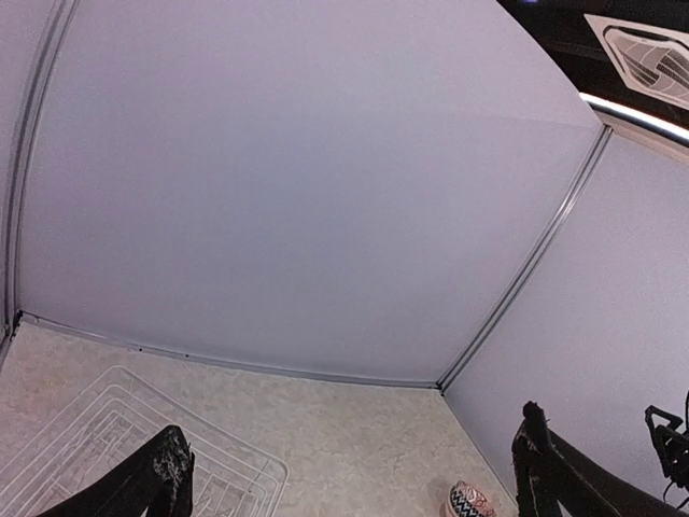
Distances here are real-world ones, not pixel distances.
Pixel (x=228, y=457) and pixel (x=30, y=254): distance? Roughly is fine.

I'd say 20 inches.

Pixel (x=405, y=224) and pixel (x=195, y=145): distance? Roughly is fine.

I'd say 17 inches.

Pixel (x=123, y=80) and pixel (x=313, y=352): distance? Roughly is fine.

I'd say 28 inches.

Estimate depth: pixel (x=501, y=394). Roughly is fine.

Roughly 39 inches from the viewpoint.

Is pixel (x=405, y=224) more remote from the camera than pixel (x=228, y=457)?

Yes

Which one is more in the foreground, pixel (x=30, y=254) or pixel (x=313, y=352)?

Closer: pixel (x=30, y=254)

